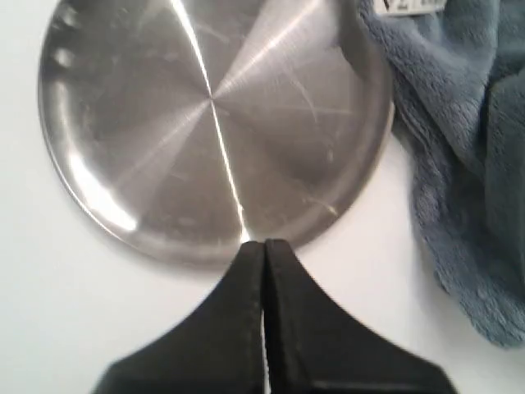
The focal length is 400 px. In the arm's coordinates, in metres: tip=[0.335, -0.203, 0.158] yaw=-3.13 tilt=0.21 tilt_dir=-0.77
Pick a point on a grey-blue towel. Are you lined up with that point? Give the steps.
Grey-blue towel: at (456, 59)
Where the gripper would land: (301, 171)
Offset right in the picture ~ 0.089 m
Offset up in the picture ~ 0.075 m
Picture right, in the arm's axes = (cos(yaw), sin(yaw)) = (cos(-3.13), sin(-3.13)) = (-1.000, -0.012)
Picture up, in the arm's axes = (-sin(yaw), cos(yaw)) = (0.012, -1.000)
Move = offset right * picture right + offset up * picture up = 0.089 * (-1.000, -0.012) + 0.075 * (0.012, -1.000) = (-0.088, -0.076) m
New position = tip + move = (0.335, -0.203) + (-0.088, -0.076) = (0.247, -0.279) m
Distance to move = sqrt((-0.088)**2 + (-0.076)**2) = 0.116 m
Lined up (within 0.02 m)? 0.116 >= 0.02, so no
